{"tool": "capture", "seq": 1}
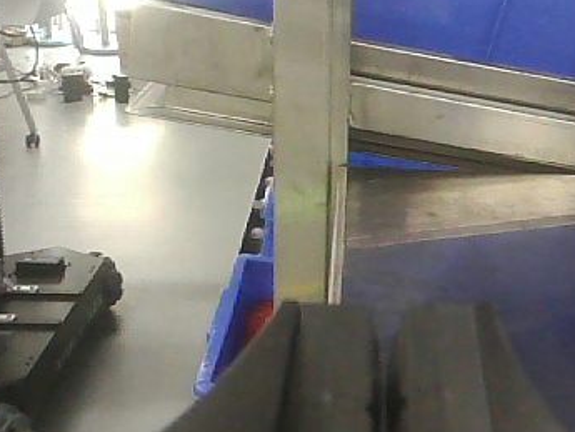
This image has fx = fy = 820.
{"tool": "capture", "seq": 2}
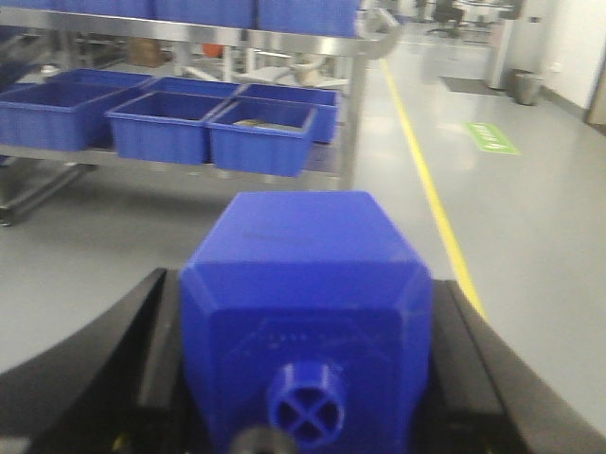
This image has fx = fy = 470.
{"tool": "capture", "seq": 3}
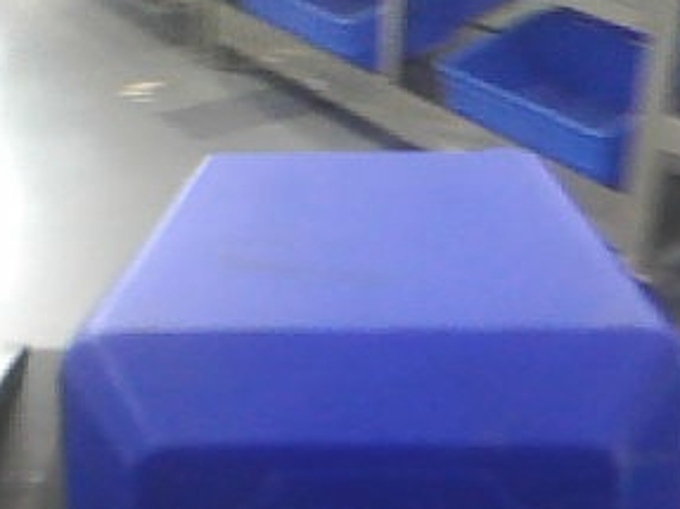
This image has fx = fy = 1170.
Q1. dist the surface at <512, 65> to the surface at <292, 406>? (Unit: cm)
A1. 224.7 centimeters

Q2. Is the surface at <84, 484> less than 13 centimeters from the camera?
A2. yes

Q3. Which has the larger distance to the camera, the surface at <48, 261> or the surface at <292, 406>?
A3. the surface at <48, 261>

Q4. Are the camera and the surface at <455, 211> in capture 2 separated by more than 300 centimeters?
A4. no

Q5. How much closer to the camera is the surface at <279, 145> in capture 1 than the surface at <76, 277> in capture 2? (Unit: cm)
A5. 109.0 centimeters

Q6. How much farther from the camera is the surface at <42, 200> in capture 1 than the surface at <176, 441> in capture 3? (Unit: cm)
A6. 252.0 centimeters

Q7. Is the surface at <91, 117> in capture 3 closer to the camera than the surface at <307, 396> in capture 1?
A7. no

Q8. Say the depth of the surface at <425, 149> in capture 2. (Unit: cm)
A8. 323.4 centimeters

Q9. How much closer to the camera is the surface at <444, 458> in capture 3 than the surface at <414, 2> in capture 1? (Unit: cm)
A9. 67.3 centimeters

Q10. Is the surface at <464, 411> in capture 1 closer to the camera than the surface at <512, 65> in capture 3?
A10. yes

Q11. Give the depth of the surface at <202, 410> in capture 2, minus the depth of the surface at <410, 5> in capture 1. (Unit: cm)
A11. -66.7 centimeters

